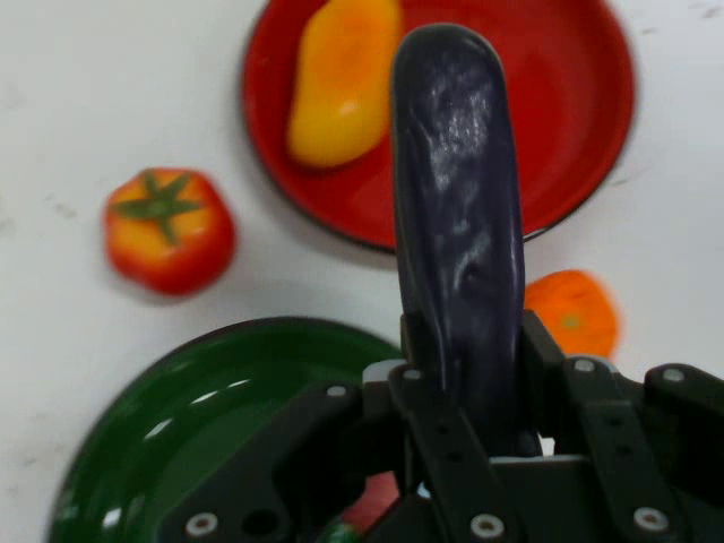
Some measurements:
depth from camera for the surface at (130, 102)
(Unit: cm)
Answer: 46 centimetres
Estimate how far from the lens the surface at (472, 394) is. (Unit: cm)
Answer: 17 centimetres
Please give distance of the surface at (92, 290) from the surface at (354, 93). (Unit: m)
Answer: 0.19 metres
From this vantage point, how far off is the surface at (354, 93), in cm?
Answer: 40 centimetres
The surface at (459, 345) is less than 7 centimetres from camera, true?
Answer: Nope
